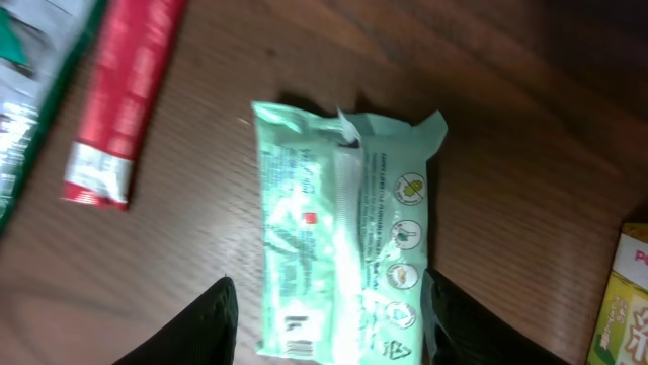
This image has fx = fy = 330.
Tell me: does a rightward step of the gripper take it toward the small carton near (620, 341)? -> yes
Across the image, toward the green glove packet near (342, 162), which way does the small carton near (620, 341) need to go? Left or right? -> left
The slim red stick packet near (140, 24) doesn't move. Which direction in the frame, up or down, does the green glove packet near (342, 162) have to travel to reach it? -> up
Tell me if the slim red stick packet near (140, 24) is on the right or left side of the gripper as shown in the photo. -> left
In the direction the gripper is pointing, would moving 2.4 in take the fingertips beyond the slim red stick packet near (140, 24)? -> no
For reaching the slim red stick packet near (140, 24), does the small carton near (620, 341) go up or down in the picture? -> up
